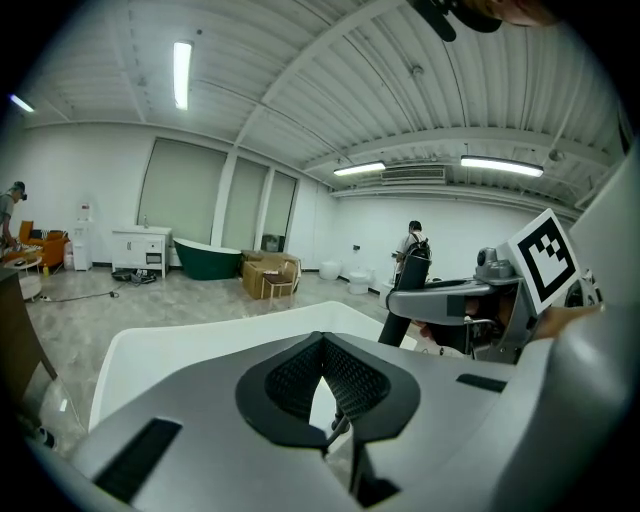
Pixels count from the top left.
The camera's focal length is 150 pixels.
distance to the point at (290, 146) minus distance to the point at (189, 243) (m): 0.52
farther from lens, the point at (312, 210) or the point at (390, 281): point at (312, 210)
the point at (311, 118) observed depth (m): 1.89
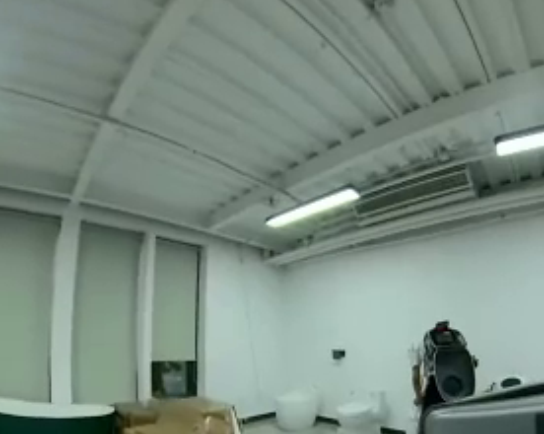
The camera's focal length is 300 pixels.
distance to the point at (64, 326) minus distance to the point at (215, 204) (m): -1.23
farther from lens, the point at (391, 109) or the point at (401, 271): point at (401, 271)
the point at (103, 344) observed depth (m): 3.00
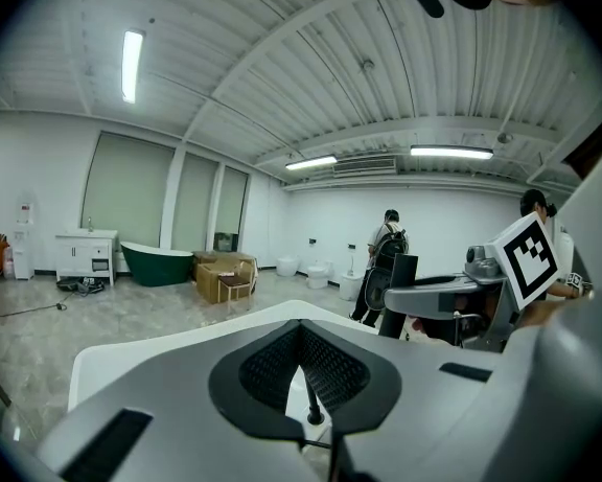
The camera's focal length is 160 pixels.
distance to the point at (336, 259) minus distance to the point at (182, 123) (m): 1.88
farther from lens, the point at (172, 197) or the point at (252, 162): point at (252, 162)
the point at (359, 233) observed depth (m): 3.70
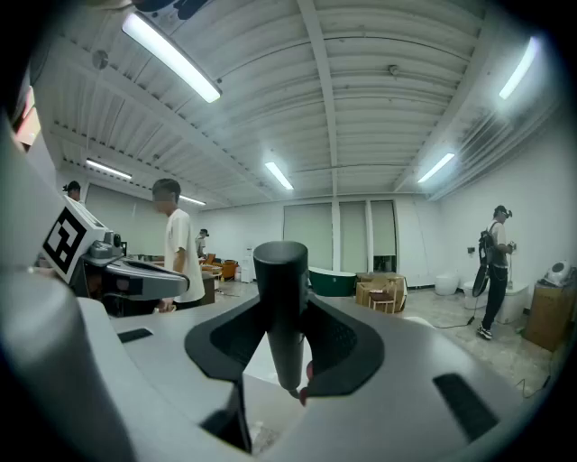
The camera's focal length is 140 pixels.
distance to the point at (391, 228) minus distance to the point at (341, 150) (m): 1.31
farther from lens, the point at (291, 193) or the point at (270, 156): point at (291, 193)
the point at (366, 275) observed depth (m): 2.90
